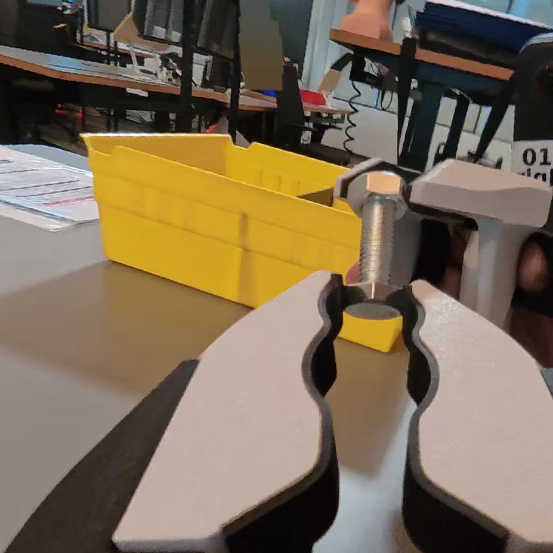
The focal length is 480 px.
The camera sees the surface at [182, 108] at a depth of 1245 mm.
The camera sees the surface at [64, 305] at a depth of 379 mm.
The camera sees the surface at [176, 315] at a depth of 385 mm.
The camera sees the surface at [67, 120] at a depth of 5080 mm.
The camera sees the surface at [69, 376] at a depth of 300 mm.
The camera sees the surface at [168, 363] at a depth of 324 mm.
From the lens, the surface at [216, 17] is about 1389 mm away.
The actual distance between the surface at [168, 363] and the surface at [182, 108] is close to 1032 mm.
